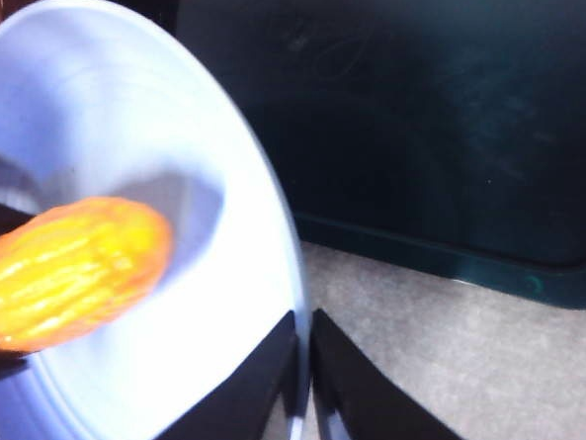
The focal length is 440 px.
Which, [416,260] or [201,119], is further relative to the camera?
[416,260]

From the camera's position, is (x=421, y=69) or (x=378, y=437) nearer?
(x=378, y=437)

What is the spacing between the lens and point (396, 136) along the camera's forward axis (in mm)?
163

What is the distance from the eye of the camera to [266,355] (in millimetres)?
94

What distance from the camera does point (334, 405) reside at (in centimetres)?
8.3

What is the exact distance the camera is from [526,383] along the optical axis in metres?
0.15

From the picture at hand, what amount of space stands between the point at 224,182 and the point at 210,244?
2.2 cm

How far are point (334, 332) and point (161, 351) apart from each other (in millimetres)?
86

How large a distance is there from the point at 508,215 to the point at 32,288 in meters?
0.16

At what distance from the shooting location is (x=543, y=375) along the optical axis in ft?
0.48

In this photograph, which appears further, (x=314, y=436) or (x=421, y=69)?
(x=314, y=436)

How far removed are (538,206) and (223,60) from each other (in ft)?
0.48

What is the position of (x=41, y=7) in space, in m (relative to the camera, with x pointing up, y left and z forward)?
(0.060, 0.071, 0.128)

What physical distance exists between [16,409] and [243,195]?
142 millimetres

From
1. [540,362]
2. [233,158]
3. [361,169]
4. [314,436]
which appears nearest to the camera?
[233,158]

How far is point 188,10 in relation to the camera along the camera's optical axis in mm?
216

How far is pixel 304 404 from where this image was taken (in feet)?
0.34

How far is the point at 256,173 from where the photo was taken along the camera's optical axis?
0.10 m

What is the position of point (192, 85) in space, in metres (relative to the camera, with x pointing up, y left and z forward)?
(0.037, 0.028, 0.123)

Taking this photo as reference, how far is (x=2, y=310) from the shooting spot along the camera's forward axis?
14.8 centimetres

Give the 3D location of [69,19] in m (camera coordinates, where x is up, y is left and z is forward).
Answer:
(0.057, 0.063, 0.128)

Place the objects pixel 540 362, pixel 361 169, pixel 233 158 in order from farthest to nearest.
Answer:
pixel 361 169, pixel 540 362, pixel 233 158

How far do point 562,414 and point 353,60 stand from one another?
14.3 centimetres
